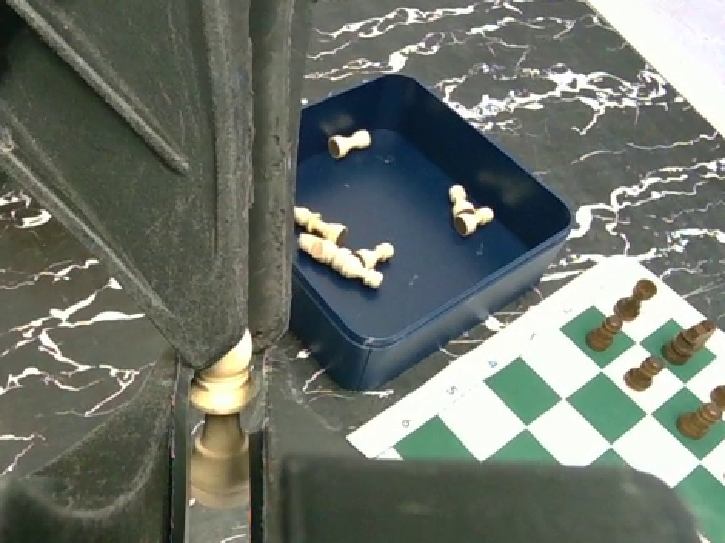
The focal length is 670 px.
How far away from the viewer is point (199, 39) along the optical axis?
0.377ft

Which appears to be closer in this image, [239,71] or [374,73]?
[239,71]

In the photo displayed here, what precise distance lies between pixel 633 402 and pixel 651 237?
14.9 cm

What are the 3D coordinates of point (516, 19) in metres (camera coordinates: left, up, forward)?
(-0.148, 0.249, 0.691)

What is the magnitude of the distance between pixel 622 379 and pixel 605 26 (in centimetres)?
40.6

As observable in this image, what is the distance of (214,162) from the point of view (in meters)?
0.117

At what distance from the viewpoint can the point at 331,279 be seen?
1.515ft

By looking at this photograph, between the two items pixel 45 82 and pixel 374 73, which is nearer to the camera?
pixel 45 82

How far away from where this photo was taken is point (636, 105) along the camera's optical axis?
633mm

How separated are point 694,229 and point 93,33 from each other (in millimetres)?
525

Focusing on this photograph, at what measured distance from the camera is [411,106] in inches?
20.92

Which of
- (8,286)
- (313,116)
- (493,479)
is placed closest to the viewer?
(493,479)

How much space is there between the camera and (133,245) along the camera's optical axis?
11.9 centimetres

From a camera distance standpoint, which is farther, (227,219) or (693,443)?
(693,443)

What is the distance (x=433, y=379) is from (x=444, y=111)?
203mm

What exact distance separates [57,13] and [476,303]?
1.110 feet

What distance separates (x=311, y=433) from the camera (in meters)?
0.093

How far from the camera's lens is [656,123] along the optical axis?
621 millimetres

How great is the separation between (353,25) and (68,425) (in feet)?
1.502

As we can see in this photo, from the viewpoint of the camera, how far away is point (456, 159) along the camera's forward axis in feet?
1.708

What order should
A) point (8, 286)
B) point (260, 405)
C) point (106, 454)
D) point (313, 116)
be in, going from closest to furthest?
point (106, 454) → point (260, 405) → point (8, 286) → point (313, 116)

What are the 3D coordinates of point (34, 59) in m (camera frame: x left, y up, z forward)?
(0.062, 0.040, 0.118)

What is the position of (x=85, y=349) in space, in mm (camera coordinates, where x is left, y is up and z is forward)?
(175, -50, 401)
